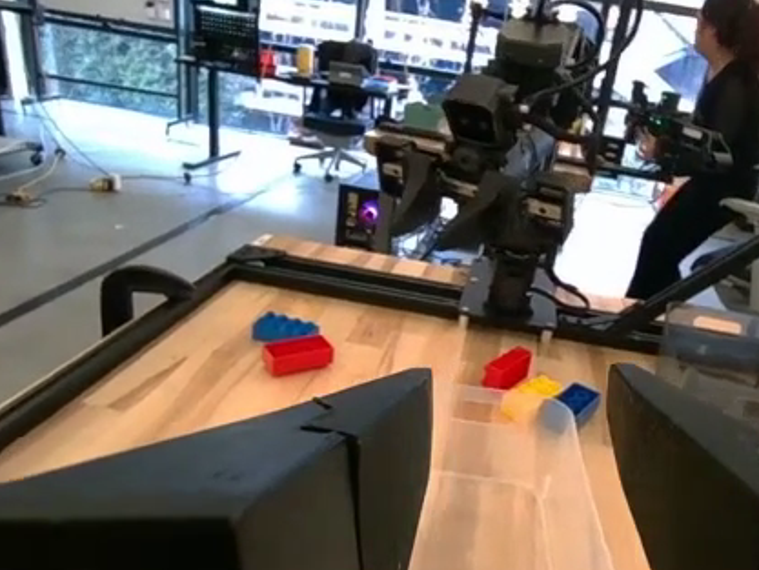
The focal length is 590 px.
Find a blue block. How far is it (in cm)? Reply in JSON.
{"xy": [275, 328], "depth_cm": 64.9}
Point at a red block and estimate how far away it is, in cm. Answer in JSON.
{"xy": [304, 354], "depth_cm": 59.9}
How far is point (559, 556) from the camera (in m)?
0.428
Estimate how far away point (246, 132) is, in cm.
458.2
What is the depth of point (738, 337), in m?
0.717
